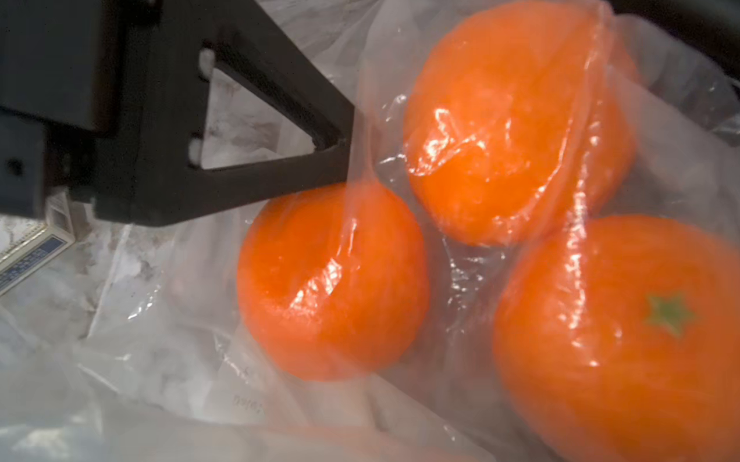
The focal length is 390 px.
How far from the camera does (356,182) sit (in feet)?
0.424

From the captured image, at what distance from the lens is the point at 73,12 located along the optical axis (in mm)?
70

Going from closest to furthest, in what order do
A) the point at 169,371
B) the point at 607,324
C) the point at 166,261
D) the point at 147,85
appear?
the point at 147,85 < the point at 607,324 < the point at 169,371 < the point at 166,261

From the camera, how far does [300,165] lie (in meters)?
0.118

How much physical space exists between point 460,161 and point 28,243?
24.6 centimetres

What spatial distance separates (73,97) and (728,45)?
177 millimetres

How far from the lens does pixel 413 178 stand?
0.124 metres

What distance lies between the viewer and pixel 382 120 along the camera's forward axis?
130 mm

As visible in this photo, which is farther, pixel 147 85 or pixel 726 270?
pixel 726 270

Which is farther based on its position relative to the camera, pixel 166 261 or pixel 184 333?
pixel 166 261

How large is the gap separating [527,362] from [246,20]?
112mm

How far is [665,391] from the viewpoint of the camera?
99 millimetres

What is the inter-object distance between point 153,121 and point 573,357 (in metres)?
0.115

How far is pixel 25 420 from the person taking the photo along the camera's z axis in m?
0.179

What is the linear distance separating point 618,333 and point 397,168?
7.4cm

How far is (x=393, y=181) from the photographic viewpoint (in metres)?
0.132

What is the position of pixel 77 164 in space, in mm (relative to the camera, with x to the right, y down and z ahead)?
(-63, -13, 80)

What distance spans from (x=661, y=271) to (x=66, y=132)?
0.459 feet

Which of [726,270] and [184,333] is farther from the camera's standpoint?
[184,333]

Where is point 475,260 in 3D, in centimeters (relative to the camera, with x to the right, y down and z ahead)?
(3.3, 0.9, 12.8)

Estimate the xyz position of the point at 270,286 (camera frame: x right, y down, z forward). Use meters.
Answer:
(-0.033, 0.017, 0.124)

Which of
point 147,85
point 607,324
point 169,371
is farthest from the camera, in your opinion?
point 169,371

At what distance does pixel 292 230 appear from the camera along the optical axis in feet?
0.421
